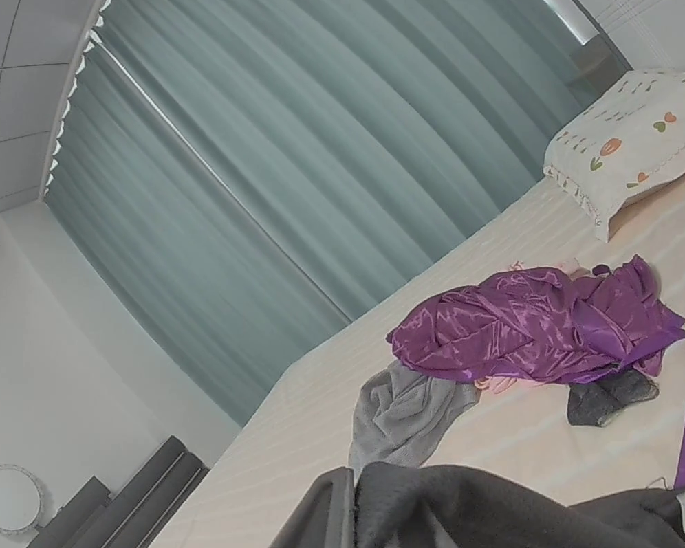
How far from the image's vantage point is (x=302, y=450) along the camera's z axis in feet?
2.564

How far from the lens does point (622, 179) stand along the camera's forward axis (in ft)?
1.635

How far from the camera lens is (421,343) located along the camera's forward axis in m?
0.516

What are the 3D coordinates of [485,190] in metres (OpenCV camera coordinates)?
(0.624, -0.367, 1.473)

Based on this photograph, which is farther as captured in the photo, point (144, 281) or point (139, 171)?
point (144, 281)

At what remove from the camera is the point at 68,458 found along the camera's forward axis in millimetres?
2053

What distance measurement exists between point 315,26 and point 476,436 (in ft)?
5.550

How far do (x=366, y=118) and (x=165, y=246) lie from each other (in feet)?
5.248

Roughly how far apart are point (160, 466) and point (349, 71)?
281.7 centimetres

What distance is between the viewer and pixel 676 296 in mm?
305

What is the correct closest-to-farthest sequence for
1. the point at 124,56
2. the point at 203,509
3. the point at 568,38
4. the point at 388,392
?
the point at 388,392, the point at 203,509, the point at 568,38, the point at 124,56

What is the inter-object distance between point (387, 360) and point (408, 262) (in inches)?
36.56

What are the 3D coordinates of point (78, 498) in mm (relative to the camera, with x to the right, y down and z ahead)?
(-1741, 1442, 1746)

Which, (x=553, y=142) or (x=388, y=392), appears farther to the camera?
(x=553, y=142)

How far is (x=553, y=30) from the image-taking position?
3.714ft

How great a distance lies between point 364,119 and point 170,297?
1882mm

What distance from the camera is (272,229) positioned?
1933mm

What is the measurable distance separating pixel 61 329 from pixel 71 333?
133mm

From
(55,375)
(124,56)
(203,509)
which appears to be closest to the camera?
(203,509)

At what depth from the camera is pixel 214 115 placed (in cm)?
177.0

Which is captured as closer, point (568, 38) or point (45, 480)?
point (568, 38)

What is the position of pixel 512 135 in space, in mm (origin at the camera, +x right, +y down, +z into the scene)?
(706, -585, 1349)

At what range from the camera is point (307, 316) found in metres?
2.095
